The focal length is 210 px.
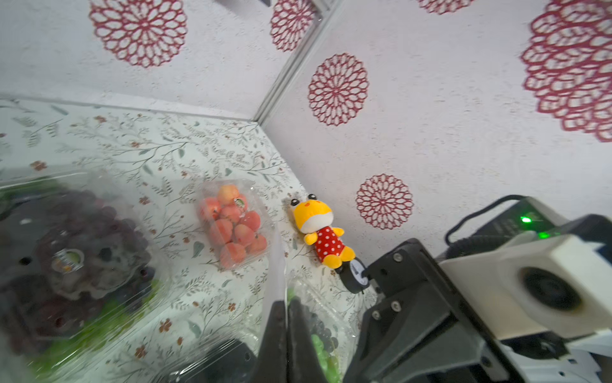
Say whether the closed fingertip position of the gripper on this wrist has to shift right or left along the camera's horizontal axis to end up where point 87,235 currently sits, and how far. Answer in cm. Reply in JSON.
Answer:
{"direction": "left", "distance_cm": 22.6}

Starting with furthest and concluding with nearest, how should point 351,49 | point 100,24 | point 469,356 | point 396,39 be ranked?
point 351,49 → point 396,39 → point 100,24 → point 469,356

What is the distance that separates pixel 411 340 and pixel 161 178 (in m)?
0.46

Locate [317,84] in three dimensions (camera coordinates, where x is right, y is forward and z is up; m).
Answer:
(0.091, 0.733, 0.337)

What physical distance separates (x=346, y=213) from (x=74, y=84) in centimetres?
75.1

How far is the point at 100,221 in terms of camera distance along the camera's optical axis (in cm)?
25.5

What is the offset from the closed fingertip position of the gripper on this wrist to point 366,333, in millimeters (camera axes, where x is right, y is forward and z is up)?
(56, 65, -51)

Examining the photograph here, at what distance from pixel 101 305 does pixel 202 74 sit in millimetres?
541

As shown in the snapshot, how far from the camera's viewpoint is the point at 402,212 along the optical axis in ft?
2.12

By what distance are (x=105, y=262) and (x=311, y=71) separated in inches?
28.90

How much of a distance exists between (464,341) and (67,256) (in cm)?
34.0

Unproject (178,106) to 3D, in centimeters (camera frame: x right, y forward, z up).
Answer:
(-31.5, 60.1, 21.7)

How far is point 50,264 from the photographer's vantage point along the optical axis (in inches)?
8.12

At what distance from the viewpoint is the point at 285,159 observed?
85.8 cm

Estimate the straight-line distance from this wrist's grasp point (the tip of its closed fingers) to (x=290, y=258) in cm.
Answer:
43.0

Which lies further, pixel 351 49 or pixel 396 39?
pixel 351 49

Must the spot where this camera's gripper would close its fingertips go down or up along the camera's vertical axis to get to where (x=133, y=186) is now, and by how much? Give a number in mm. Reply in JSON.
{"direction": "up", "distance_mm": 55}

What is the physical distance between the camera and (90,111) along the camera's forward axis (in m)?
0.42

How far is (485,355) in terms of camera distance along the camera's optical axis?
0.12 metres

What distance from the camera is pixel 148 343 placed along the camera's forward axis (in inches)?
10.89

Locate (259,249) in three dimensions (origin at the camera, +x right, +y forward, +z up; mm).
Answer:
(-64, 426, -112)

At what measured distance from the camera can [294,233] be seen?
22.62 inches

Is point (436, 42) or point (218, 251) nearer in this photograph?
point (218, 251)

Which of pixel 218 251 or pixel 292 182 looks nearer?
pixel 218 251

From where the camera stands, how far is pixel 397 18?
1.899ft

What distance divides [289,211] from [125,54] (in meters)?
0.49

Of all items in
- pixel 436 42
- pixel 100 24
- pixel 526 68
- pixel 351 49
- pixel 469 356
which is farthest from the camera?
pixel 351 49
